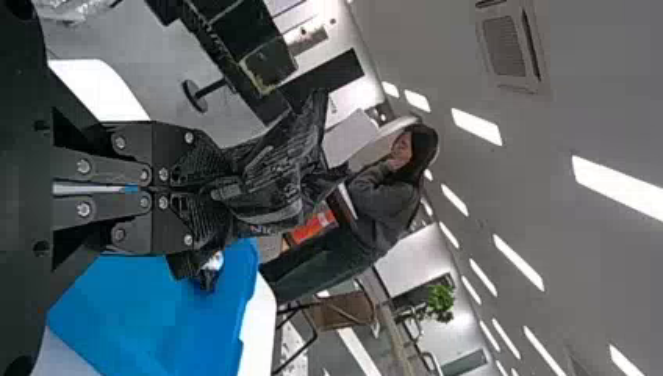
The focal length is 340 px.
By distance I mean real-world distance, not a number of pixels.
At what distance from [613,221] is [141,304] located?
3484 mm

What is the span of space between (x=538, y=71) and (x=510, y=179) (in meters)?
1.647

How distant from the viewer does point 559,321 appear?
4.506 m

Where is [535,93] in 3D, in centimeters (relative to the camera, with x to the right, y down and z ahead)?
(175.2, -82.1, 296.2)

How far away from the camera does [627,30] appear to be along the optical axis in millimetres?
1997

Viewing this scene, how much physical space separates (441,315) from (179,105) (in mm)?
7338

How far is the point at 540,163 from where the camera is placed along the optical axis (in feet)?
11.147

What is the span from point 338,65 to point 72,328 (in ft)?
23.317

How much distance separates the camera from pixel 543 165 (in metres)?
3.357

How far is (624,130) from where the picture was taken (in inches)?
90.36

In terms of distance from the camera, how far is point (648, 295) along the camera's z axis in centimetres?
277.1

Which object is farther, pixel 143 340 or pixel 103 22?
pixel 103 22

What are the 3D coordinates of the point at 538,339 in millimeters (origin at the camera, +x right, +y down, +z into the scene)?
(3252, 2449, 5404)

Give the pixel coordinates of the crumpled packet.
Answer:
[277, 184]

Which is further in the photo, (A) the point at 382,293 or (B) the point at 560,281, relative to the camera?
(A) the point at 382,293

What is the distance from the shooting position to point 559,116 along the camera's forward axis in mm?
2845

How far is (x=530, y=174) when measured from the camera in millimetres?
3651

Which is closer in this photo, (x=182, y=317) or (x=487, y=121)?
(x=182, y=317)
